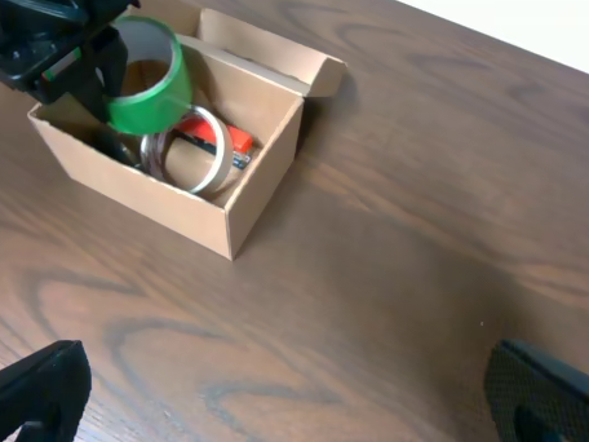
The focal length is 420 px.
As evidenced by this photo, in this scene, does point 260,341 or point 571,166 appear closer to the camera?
point 260,341

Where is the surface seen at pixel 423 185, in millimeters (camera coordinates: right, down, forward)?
(139, -39, 458)

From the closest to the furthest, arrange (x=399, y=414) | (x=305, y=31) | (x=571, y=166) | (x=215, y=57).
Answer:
(x=399, y=414) → (x=215, y=57) → (x=571, y=166) → (x=305, y=31)

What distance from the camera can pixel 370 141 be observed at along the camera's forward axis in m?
0.479

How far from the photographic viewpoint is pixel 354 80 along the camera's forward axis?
1.709 feet

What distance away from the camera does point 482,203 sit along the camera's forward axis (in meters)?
0.454

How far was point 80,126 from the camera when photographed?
38.4cm

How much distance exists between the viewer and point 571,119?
1.718 feet

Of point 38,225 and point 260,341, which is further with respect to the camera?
point 38,225

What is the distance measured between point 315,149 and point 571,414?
41.4cm

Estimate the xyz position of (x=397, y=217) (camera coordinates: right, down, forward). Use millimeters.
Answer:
(106, -3, 437)

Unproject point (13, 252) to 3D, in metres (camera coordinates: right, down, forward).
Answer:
(-0.262, 0.030, 0.382)

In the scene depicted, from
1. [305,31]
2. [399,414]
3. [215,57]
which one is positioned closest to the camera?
[399,414]

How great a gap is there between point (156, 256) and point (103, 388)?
120mm

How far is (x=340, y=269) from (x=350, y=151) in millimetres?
141

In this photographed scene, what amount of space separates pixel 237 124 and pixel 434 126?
0.766 ft

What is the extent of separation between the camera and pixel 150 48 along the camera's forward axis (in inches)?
13.97

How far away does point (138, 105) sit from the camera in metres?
0.323

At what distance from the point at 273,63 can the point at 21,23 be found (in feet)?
0.936

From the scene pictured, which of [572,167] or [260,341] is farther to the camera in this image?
[572,167]

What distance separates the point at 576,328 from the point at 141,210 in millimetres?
428

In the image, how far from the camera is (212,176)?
38.6cm

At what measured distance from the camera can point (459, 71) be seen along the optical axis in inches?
21.44
